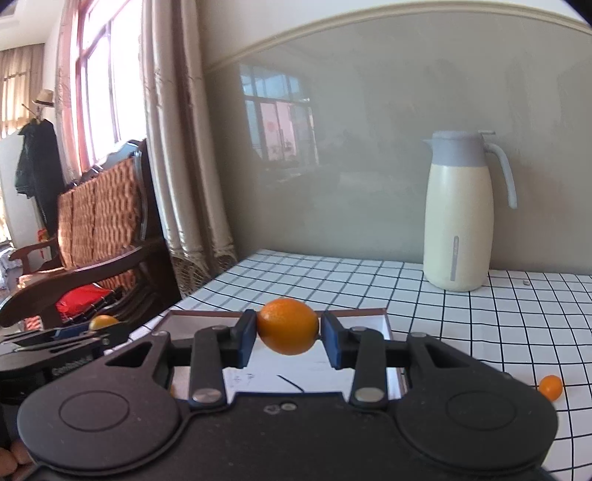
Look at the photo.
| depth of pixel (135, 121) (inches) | 42.0 |
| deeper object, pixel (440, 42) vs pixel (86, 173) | pixel (86, 173) |
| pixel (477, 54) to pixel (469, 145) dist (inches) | 8.9 |
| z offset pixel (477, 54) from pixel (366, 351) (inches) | 9.8 |
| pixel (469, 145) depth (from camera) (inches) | 13.2 |
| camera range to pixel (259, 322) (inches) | 5.2 |
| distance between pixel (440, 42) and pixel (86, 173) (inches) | 64.5 |
